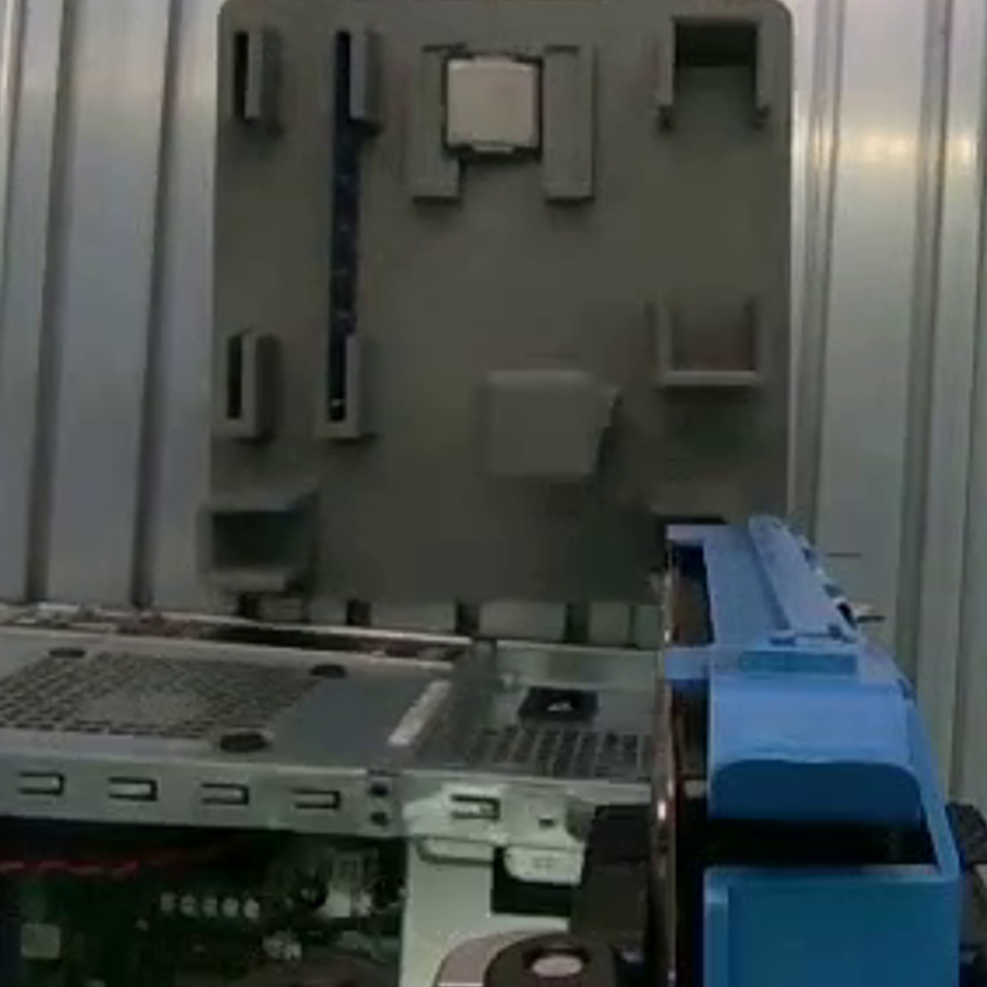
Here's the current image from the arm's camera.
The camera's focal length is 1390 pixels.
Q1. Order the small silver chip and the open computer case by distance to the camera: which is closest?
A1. Of the small silver chip and the open computer case, the one in front from the camera's view is the open computer case.

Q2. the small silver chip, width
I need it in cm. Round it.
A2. The physical width of the small silver chip comes out to 3 cm.

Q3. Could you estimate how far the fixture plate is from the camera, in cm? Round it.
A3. The distance between the camera and the fixture plate comes out to 50 cm.

